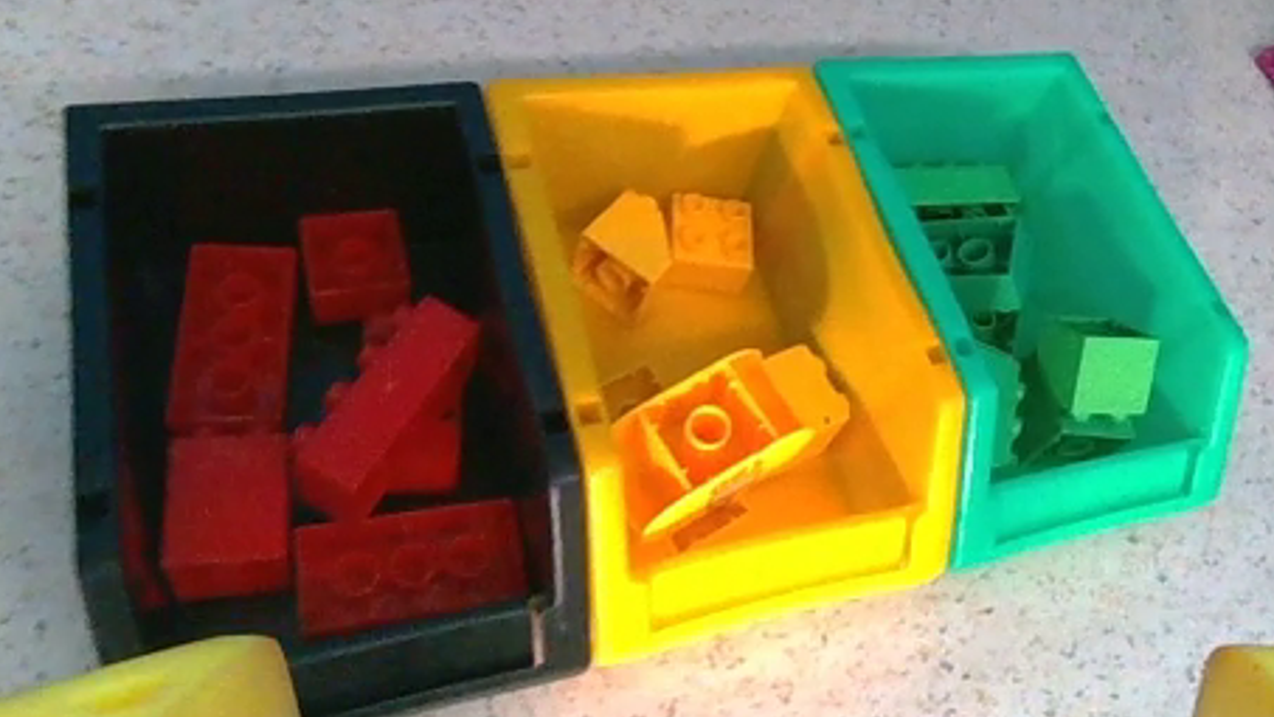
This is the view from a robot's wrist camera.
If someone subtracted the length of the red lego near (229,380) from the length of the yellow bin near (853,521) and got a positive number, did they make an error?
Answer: no
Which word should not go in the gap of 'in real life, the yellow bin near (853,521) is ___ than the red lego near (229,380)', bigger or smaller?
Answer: smaller
